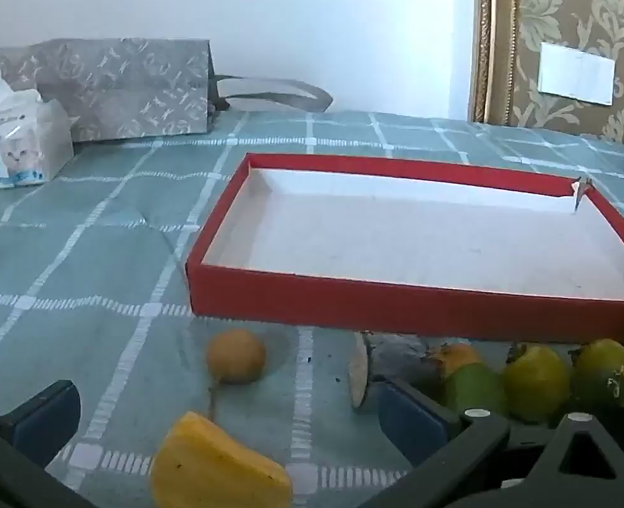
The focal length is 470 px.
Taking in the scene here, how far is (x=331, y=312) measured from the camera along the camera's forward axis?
0.252 m

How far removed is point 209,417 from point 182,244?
16.2 centimetres

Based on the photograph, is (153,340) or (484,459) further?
(153,340)

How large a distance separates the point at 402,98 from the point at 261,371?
737 mm

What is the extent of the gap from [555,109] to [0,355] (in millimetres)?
886

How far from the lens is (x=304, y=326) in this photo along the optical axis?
25.9cm

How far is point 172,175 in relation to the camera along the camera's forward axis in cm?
44.5

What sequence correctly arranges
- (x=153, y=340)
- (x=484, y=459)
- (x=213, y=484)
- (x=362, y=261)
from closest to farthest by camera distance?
(x=484, y=459), (x=213, y=484), (x=153, y=340), (x=362, y=261)

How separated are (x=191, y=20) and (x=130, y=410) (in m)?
0.752

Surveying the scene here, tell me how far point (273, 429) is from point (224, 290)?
3.29 inches

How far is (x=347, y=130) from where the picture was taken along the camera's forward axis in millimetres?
593

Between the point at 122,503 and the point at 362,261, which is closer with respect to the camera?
the point at 122,503

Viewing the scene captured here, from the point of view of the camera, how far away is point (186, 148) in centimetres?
51.3

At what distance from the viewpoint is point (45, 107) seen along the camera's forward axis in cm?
42.4

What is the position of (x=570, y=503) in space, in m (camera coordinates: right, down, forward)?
(0.043, 0.038, 0.060)

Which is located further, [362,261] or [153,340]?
[362,261]

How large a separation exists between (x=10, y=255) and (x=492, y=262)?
35.9 centimetres

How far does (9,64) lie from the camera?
1.555 feet

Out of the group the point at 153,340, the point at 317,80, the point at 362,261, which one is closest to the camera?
the point at 153,340

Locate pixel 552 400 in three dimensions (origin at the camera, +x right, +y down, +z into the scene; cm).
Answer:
(11.3, 6.4, 19.0)

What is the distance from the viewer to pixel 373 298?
244 millimetres

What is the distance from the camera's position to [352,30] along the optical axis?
2.550 ft

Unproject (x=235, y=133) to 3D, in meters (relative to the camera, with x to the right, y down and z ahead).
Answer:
(-0.091, -0.148, 0.565)
